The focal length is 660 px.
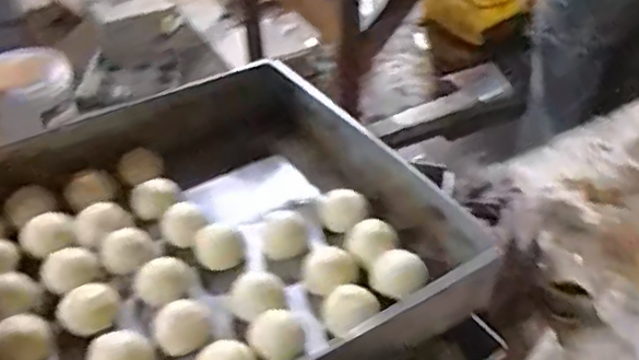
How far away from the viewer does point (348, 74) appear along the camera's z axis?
1.982 metres

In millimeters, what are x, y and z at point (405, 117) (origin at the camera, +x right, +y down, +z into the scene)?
(311, -218, 2334)

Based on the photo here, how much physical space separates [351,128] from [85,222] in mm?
298

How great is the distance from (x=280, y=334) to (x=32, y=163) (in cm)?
37.0

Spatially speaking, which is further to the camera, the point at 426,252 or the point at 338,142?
the point at 338,142

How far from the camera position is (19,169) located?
749mm

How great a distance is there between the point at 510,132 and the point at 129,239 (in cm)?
163.2

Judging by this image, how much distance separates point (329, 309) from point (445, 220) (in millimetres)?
138

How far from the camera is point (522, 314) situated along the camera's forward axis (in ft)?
2.575

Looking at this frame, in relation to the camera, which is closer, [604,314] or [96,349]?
[96,349]

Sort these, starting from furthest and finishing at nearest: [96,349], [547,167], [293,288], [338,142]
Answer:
1. [547,167]
2. [338,142]
3. [293,288]
4. [96,349]

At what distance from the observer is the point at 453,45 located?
284.1 centimetres

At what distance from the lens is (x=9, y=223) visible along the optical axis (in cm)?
72.9

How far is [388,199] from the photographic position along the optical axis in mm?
723

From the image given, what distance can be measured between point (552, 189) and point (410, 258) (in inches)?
18.04

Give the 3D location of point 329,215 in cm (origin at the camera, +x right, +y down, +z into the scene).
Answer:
(1.2, 3.8, 70.6)

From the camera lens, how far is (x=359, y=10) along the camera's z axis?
5.783 feet

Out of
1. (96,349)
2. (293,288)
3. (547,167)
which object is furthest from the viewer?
(547,167)

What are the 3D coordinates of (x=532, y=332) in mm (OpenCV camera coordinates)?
(260, 184, 780)

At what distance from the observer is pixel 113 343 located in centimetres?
56.8

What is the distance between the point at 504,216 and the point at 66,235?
0.513 meters

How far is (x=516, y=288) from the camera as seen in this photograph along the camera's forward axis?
2.587ft

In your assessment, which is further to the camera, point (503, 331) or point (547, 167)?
point (547, 167)
